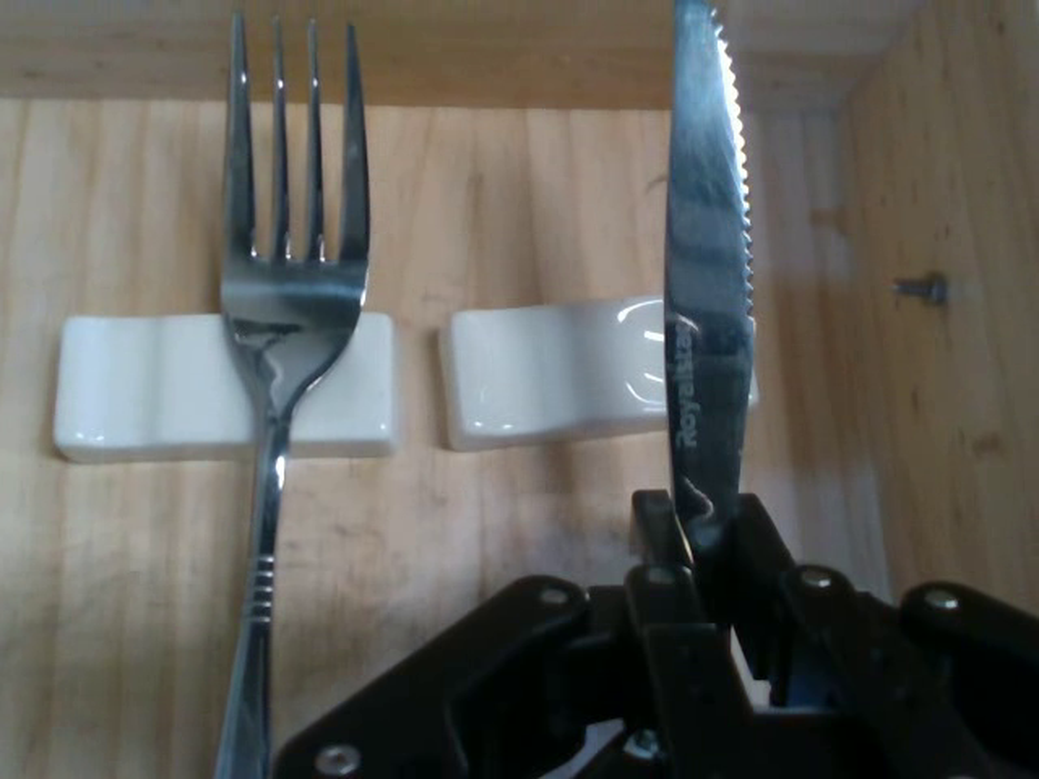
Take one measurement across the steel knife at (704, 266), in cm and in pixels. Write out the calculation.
Physical size: about 1.4 cm
Endpoints: (666, 266), (749, 266)
Size in the image = 749 - 666 = 83 px
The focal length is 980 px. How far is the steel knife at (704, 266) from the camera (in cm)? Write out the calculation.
Depth = focal length * physical size / size in the image = 980 * 1.4 / 83 = 16.5 cm
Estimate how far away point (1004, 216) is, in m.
0.196
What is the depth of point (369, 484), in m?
0.238
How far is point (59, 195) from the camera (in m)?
0.246
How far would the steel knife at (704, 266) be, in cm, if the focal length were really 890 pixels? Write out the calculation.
Depth = focal length * physical size / size in the image = 890 * 1.4 / 83 = 15.0 cm
